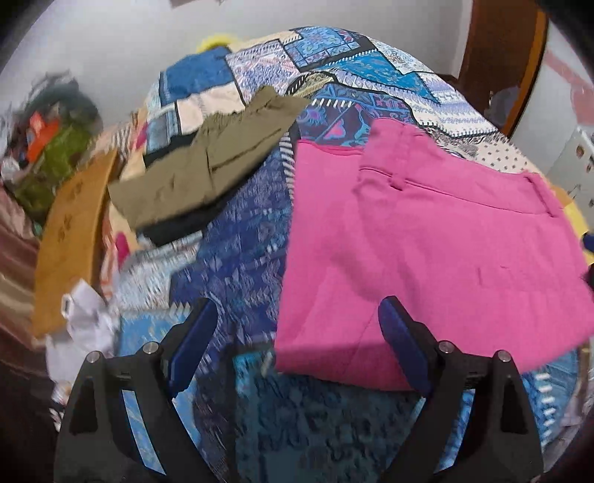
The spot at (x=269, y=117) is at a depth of 0.326 meters.
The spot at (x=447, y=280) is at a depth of 0.107 meters.
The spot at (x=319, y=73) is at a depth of 0.329 meters.
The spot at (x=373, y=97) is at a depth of 0.290 meters.
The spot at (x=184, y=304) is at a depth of 0.210 meters.
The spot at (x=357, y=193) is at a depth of 0.145 meters.
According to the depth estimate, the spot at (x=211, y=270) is 0.187 meters from the camera.
